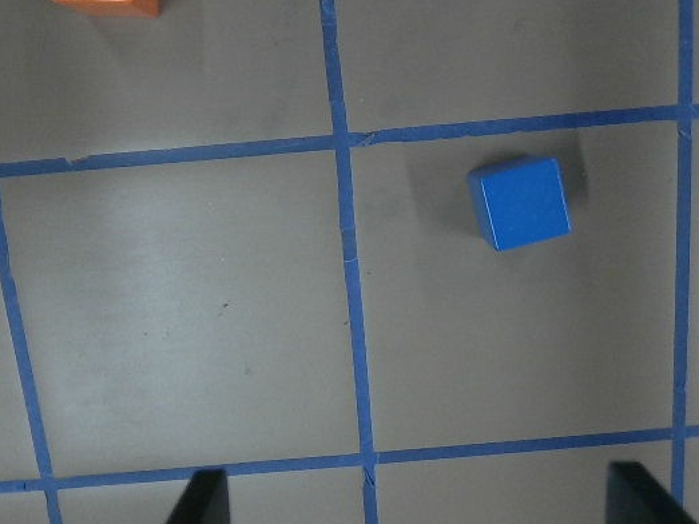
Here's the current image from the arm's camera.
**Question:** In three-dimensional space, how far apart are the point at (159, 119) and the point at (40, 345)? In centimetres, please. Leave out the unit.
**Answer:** 18.9

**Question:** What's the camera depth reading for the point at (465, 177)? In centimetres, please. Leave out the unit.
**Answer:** 43.1

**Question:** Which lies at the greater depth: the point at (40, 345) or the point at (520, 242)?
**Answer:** point at (40, 345)

